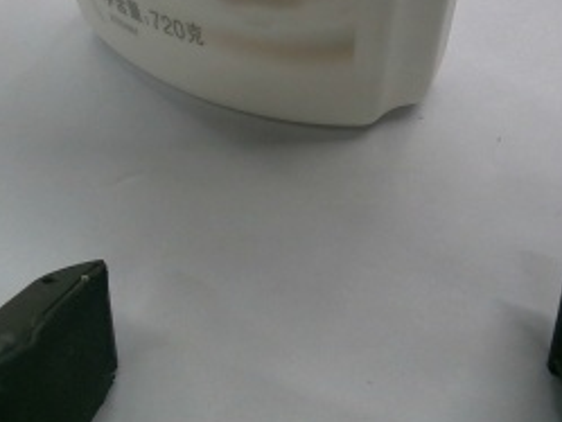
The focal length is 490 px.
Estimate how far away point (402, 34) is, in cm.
9.8
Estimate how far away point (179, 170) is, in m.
0.120
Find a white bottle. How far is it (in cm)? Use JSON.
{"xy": [296, 53], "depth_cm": 10.0}
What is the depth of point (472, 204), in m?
0.117
